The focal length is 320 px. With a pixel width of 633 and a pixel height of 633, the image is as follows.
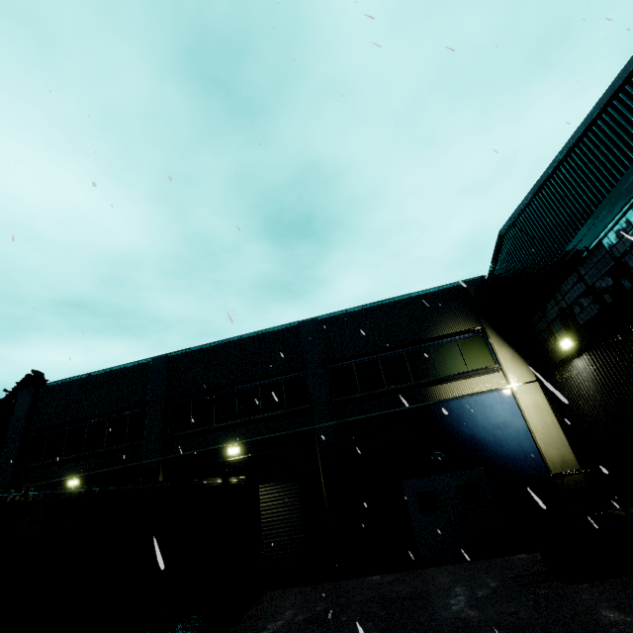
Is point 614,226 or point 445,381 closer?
point 614,226

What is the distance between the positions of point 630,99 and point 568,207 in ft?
9.26

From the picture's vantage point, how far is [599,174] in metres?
7.60

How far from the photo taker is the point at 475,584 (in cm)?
848

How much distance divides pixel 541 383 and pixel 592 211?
282 inches

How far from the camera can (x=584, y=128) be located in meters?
7.56

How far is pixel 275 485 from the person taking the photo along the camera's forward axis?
13086 millimetres

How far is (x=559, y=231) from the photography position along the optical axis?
30.9 feet

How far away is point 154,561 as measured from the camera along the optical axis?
666cm

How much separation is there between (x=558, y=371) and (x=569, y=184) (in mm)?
6329

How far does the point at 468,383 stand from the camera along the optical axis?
12.9 metres

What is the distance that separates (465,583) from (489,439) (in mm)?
4859

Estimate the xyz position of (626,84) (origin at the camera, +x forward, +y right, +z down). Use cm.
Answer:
(646, 633, -474)

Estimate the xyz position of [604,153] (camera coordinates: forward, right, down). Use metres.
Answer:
(7.33, 6.68, -3.77)

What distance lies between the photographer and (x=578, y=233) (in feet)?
28.6

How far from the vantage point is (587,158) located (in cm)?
784

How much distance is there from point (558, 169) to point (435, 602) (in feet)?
38.9

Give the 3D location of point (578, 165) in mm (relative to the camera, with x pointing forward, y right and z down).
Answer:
(8164, 6748, -3891)

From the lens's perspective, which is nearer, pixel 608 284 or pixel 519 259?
pixel 608 284

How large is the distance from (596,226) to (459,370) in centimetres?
707

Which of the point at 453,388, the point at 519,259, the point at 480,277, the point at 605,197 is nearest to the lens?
the point at 605,197

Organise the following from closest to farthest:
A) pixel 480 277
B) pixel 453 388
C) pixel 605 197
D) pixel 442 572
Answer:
pixel 605 197
pixel 442 572
pixel 453 388
pixel 480 277

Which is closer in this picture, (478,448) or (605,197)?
(605,197)
